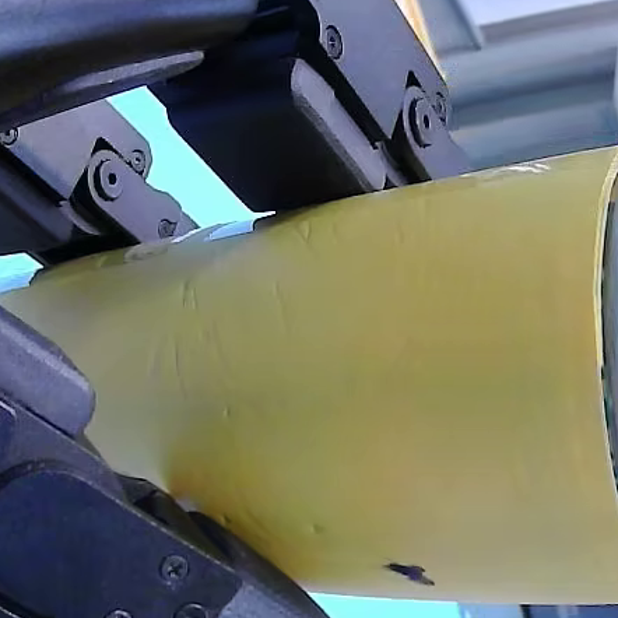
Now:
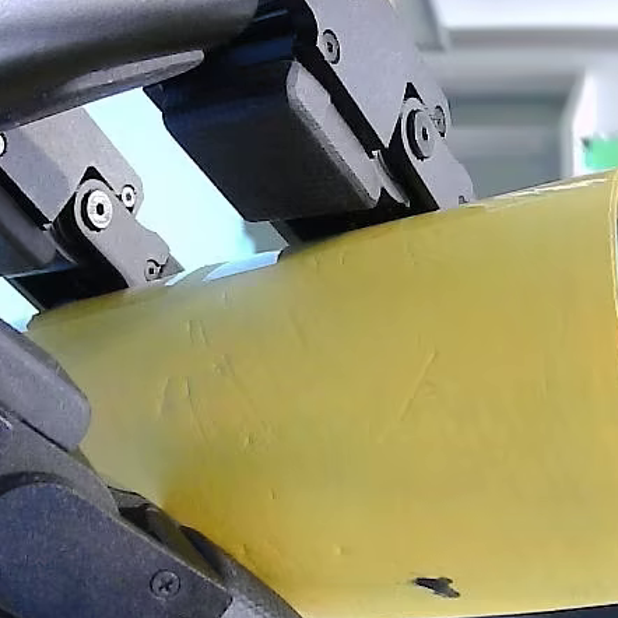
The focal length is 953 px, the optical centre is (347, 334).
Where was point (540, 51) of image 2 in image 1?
[577, 31]
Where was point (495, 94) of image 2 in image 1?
[542, 81]
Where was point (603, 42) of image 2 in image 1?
out of view
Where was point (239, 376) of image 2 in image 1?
moved
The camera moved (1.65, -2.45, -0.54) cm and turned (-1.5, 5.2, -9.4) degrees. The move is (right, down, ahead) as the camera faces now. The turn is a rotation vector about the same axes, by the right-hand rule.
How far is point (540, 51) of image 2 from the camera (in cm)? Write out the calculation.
Same point in image 1: (577, 31)
Lens distortion: too large to triangulate
Estimated depth ~ 237.3 cm
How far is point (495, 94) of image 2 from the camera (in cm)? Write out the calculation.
Same point in image 1: (542, 81)
Lens distortion: too large to triangulate
Estimated depth ~ 241.7 cm
